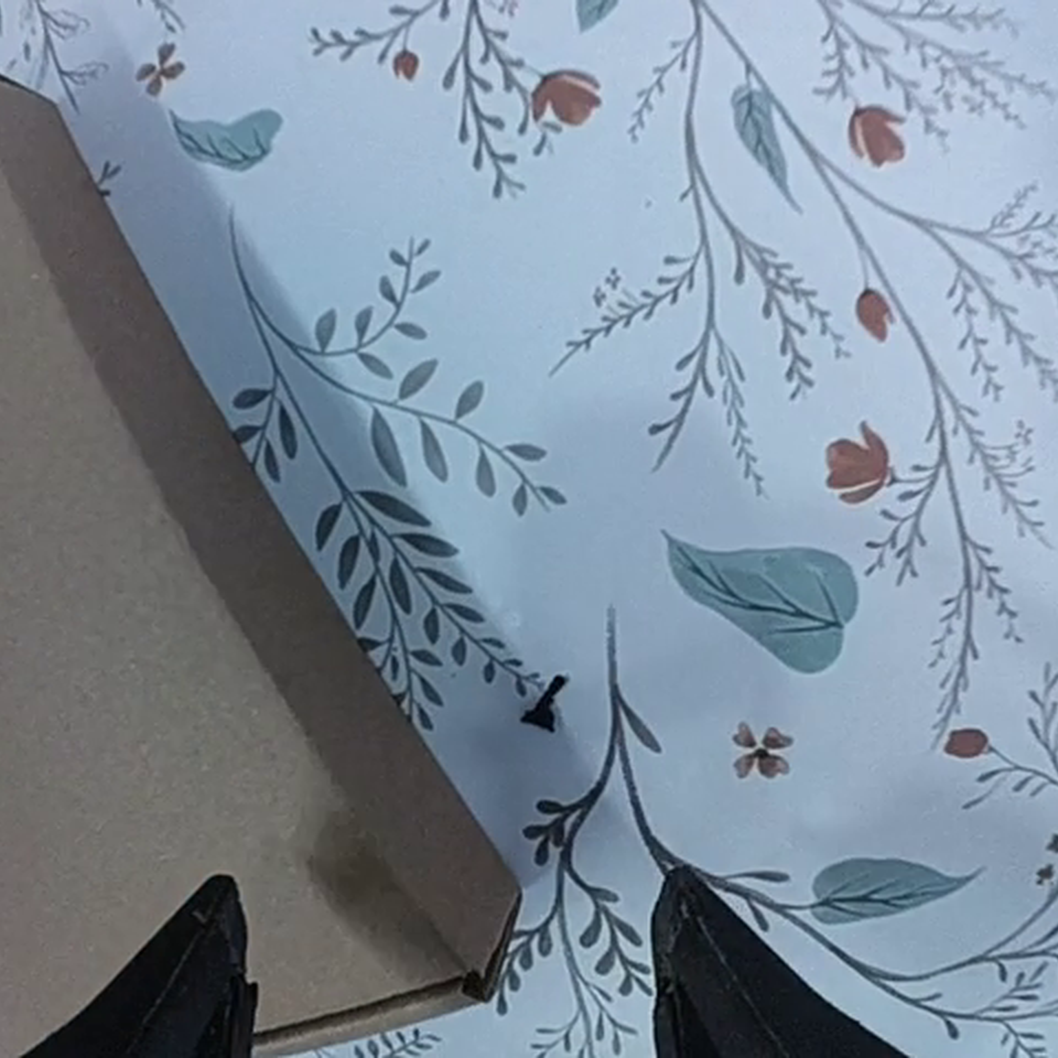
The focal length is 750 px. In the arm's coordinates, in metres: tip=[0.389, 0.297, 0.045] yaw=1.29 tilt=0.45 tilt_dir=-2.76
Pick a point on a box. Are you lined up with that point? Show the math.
Box: at (76, 684)
Where the gripper would land: (505, 802)
Error right in the image ≈ -0.065 m
Error up in the image ≈ 0.026 m
Image right, in the arm's axes = (cos(yaw), sin(yaw)) = (cos(1.29), sin(1.29)) = (0.277, 0.961)
Image up, in the arm's axes = (-sin(yaw), cos(yaw)) = (-0.961, 0.277)
Move = error right * image right + error up * image up = -0.065 * (0.277, 0.961) + 0.026 * (-0.961, 0.277) = (-0.043, -0.055) m
Target = tip + move = (0.389, 0.297) + (-0.043, -0.055) = (0.346, 0.242) m
Length of the move = sqrt((-0.043)^2 + (-0.055)^2) = 0.070 m
Lined up (within 0.02 m)? 0.070 >= 0.02, so no
